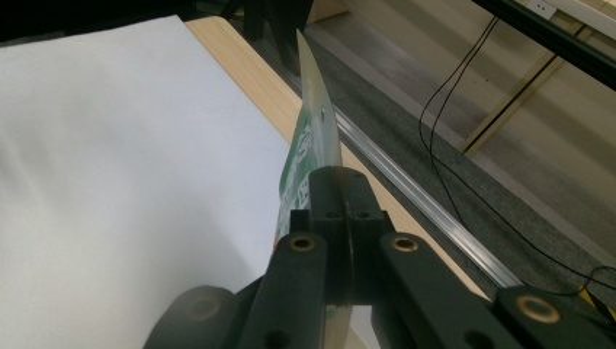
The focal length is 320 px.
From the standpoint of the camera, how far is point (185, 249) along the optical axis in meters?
0.368

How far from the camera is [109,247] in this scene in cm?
35.4

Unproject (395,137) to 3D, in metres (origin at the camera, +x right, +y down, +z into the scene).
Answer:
(0.417, -0.173, 1.492)

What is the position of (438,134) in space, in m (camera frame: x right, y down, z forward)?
(0.639, -0.194, 1.544)

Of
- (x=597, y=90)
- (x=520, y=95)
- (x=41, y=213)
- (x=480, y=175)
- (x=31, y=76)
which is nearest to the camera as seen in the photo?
(x=41, y=213)

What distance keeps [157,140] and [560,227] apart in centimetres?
160.4

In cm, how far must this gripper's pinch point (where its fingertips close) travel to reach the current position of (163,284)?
30.6

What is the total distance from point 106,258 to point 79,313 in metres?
0.058

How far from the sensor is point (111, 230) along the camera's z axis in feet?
1.199

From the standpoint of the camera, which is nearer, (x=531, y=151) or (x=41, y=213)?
(x=41, y=213)

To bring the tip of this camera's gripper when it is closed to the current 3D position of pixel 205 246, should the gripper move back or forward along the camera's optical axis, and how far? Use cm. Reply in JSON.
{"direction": "forward", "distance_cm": 26.2}

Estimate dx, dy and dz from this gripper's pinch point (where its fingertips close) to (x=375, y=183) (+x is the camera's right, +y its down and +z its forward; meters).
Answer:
(0.097, 0.009, 0.379)

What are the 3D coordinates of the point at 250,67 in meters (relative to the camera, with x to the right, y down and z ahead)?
(-0.109, -0.205, 0.607)

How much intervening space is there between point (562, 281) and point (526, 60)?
2.767 ft

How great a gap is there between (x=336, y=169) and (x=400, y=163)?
4.449 ft

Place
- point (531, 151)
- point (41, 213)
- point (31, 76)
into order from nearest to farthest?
point (41, 213) < point (31, 76) < point (531, 151)

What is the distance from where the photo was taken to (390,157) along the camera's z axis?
139.1cm

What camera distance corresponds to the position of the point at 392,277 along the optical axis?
64mm

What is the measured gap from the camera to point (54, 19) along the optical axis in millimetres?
1343

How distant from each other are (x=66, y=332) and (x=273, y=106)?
41.0 cm

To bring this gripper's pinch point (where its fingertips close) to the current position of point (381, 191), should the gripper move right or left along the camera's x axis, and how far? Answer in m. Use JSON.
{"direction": "right", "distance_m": 0.103}

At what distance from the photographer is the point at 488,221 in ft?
4.257

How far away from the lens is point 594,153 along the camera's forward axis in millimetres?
1148

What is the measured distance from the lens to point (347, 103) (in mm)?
1575

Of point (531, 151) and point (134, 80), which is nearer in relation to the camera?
point (134, 80)

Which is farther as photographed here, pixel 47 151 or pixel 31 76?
pixel 31 76

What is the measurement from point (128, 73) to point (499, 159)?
1.505 metres
